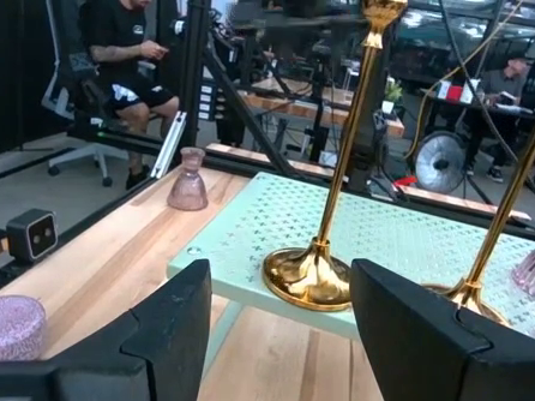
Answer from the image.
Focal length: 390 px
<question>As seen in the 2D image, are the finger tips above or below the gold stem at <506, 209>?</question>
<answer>below</answer>
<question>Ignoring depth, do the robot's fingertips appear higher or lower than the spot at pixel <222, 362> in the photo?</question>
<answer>higher</answer>
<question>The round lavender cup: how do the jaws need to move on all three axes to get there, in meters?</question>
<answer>left 0.209 metres / down 0.136 metres / forward 0.162 metres</answer>
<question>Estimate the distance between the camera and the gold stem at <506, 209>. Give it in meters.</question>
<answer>approximately 0.215 metres</answer>
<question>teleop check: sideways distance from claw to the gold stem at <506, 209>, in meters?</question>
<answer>right 0.131 metres</answer>
